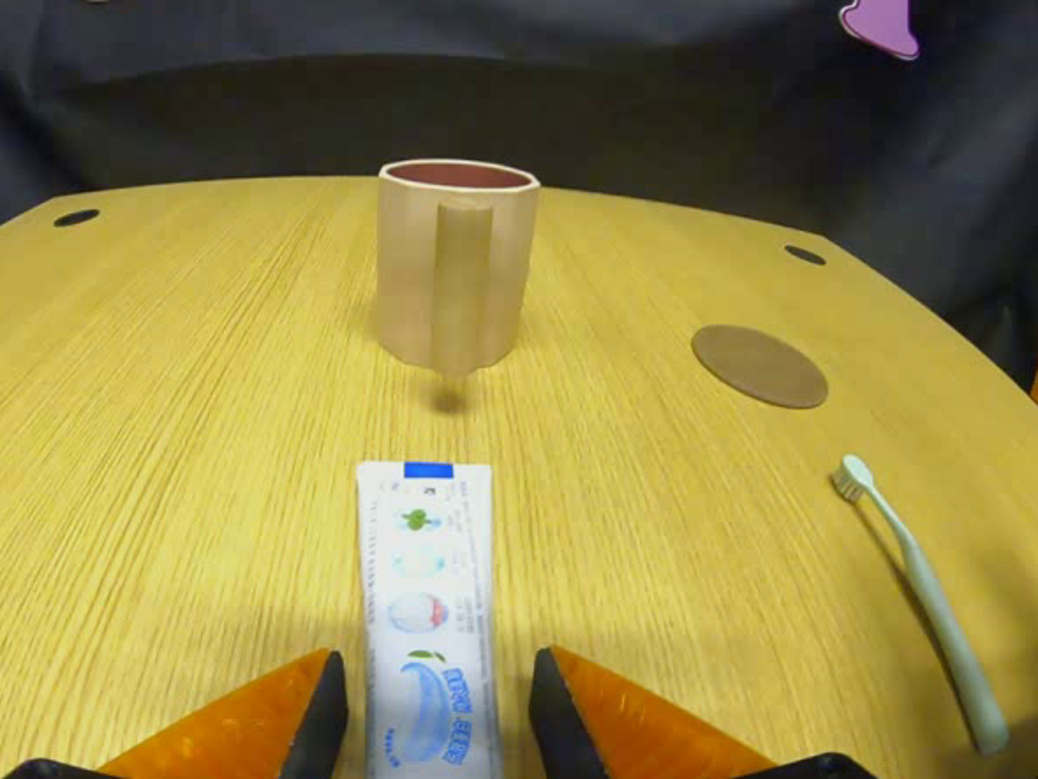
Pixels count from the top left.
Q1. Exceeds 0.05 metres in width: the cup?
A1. yes

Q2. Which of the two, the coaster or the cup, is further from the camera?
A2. the coaster

